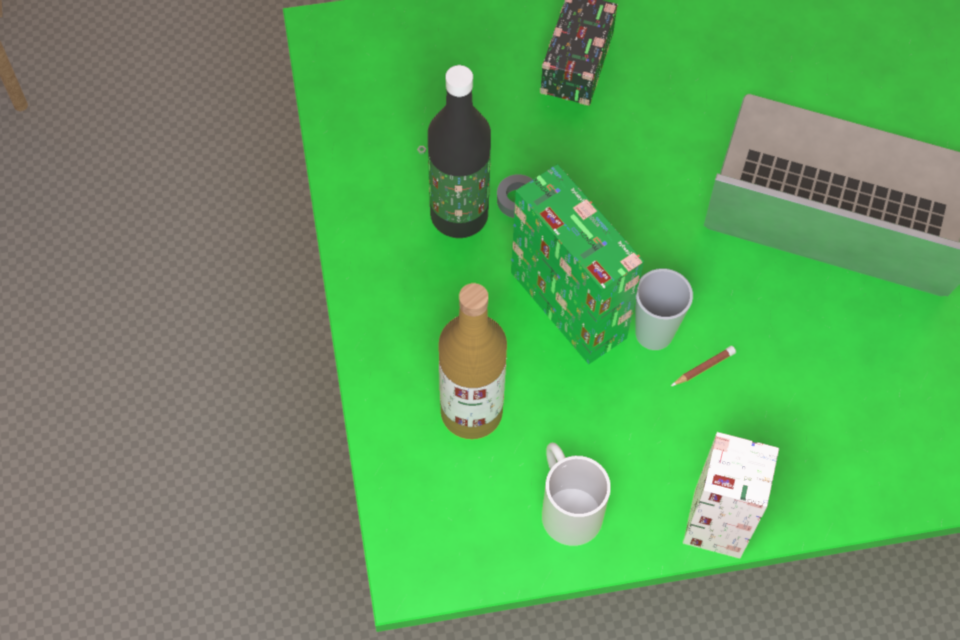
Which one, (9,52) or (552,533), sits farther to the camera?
(9,52)

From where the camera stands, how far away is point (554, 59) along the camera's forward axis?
80.82 inches

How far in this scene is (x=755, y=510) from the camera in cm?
167.8

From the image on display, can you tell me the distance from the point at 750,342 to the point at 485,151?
411 millimetres

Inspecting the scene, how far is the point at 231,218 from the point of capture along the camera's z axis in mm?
3049

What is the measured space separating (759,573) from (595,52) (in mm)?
1102

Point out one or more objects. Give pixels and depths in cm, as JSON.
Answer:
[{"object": "bottle", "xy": [459, 160], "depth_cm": 184.0}, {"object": "mug", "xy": [575, 496], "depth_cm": 184.7}]

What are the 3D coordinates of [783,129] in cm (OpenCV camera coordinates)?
(40.2, -25.2, 207.2)

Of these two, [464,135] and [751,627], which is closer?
[464,135]

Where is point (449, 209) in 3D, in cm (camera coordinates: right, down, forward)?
(-3.8, -13.7, 194.5)

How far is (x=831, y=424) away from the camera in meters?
1.897

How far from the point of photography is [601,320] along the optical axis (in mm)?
1830

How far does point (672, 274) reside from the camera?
6.137ft

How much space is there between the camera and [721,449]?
1.688m

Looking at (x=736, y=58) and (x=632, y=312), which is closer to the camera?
(x=632, y=312)

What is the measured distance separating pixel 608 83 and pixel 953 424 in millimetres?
639

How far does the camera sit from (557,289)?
1872 mm

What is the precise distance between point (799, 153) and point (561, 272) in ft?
1.408
